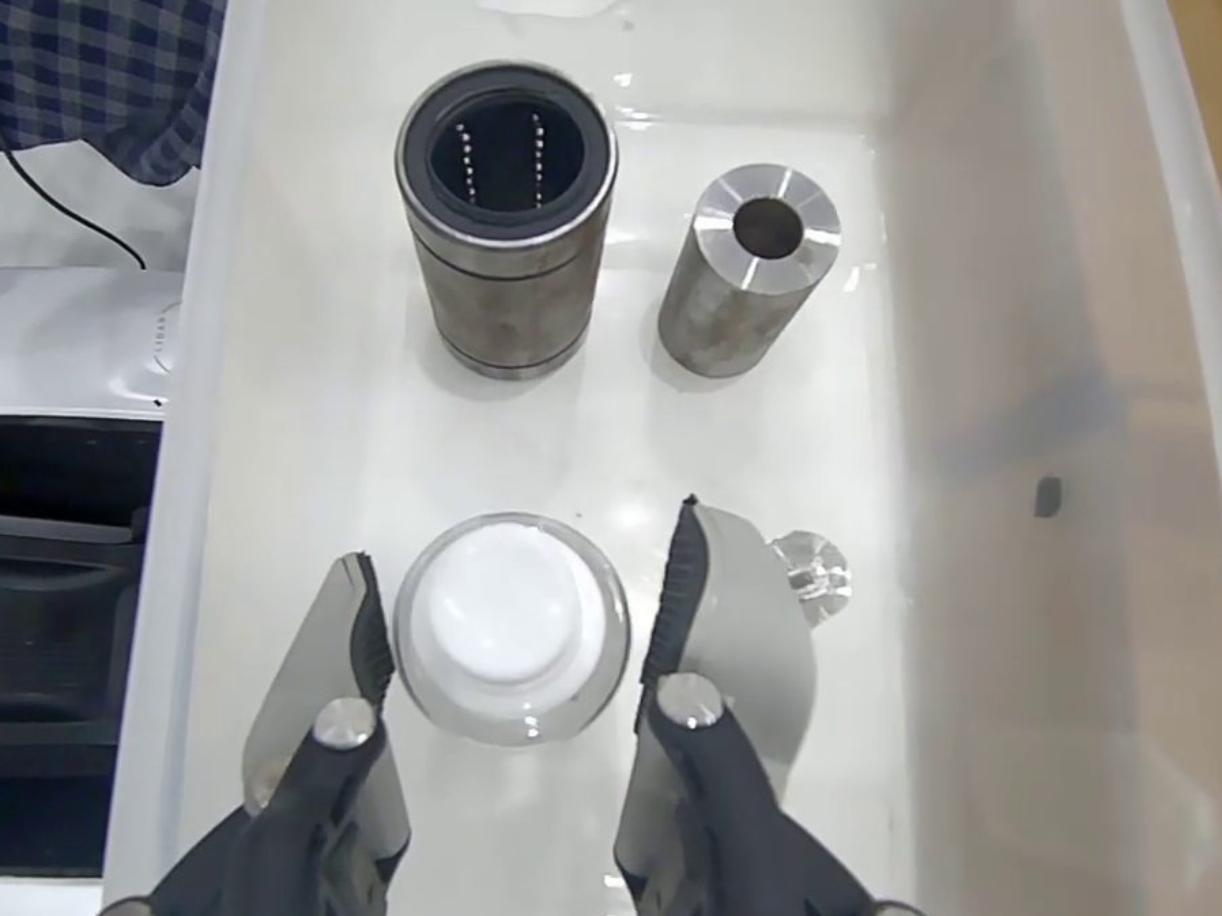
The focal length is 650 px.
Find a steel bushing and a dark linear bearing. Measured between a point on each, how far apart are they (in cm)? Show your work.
Steel bushing: at (747, 266), depth ≈ 16.5 cm
Dark linear bearing: at (506, 232), depth ≈ 14.4 cm
Offset across the image ≈ 6.1 cm
Depth offset = 16.5 - 14.4 = 2.1 cm
Straight-line distance = sqrt(offset across the image^2 + depth offset^2) = sqrt(6.1^2 + 2.1^2) = 6.5 cm
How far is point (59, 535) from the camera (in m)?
0.530
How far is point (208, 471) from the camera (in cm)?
11.1
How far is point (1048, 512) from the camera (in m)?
0.149
